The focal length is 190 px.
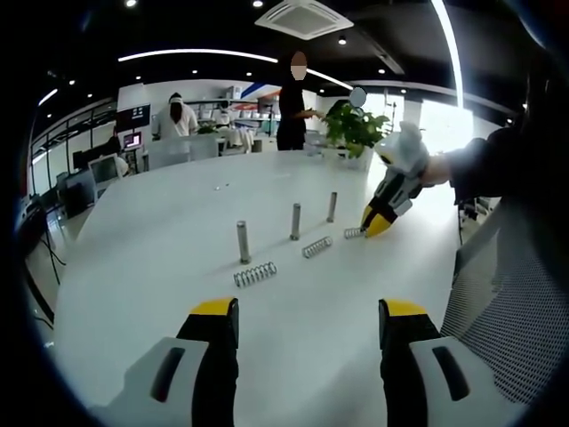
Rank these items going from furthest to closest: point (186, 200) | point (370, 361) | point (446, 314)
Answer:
1. point (186, 200)
2. point (446, 314)
3. point (370, 361)

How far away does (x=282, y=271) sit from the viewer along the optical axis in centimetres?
23.4

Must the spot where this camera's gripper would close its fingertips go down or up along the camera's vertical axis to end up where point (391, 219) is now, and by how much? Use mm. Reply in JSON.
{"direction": "up", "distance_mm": 58}

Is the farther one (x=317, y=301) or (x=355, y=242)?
(x=355, y=242)

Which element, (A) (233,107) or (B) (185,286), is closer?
(B) (185,286)

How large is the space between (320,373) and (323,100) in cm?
622.6

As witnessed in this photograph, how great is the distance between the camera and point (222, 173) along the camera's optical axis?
675 millimetres

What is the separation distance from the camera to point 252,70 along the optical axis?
127.23 inches

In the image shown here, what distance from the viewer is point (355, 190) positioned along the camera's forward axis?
574 mm

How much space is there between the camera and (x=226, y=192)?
1.598 feet

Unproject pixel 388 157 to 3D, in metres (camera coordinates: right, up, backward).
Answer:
(0.142, 0.098, -0.263)

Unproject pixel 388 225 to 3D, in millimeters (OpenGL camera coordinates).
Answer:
(151, -11, -292)

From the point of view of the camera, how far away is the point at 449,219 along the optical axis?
0.447 meters

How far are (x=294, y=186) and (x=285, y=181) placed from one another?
0.176ft

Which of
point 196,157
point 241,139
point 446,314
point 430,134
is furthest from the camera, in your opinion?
point 430,134

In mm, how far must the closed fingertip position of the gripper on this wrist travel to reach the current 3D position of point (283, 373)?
71

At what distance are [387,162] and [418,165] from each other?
0.054 metres

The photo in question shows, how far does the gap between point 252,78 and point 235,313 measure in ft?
15.593

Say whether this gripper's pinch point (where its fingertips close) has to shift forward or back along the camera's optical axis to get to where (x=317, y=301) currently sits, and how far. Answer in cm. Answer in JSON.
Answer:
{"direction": "forward", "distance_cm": 7.9}

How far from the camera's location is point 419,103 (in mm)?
3030

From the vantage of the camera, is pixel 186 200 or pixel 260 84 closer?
pixel 186 200

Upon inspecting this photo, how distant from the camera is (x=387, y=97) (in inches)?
140.04

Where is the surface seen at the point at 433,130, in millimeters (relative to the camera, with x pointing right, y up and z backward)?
(2929, 1928, -2964)

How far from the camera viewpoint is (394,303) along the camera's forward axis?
0.093m

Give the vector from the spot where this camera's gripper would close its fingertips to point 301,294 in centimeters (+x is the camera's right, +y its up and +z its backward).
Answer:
(0.0, -2.8, -8.8)

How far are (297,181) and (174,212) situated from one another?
40.2 cm

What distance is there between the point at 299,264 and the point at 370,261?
0.108 metres
